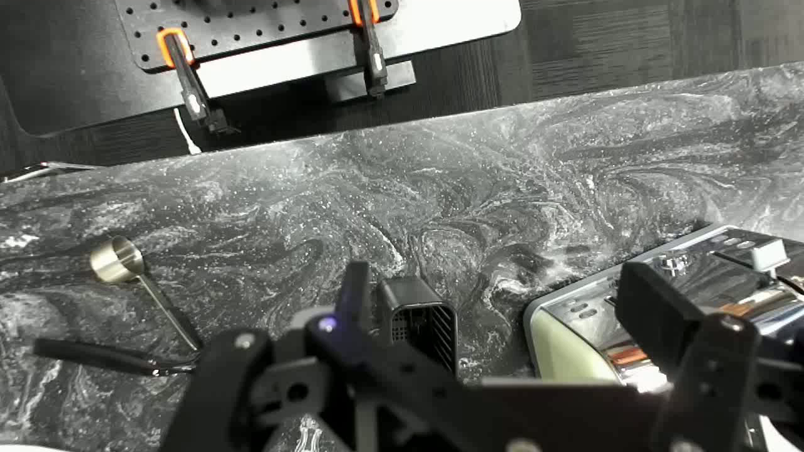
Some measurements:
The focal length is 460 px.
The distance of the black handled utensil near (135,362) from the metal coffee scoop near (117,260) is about 12 centimetres.
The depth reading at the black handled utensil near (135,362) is 47 centimetres.
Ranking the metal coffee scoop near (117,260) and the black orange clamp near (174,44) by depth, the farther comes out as the black orange clamp.
